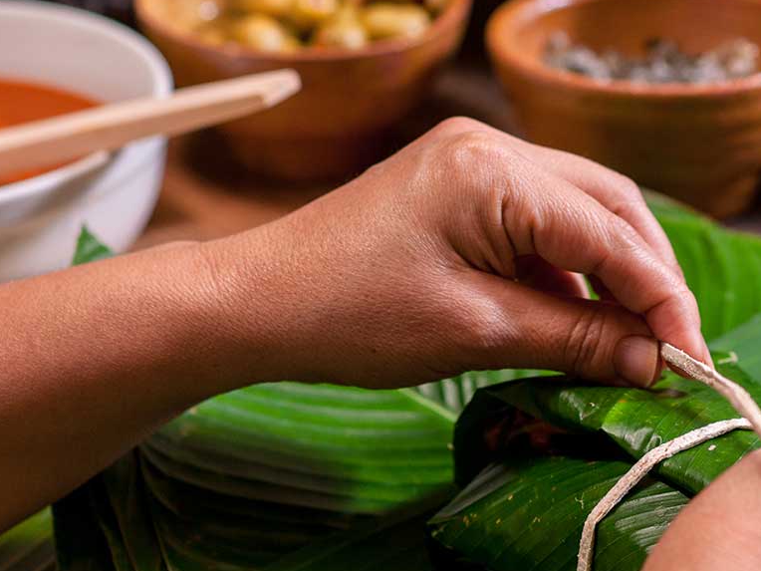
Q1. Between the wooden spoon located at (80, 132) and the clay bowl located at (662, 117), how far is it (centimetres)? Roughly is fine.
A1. About 24 centimetres

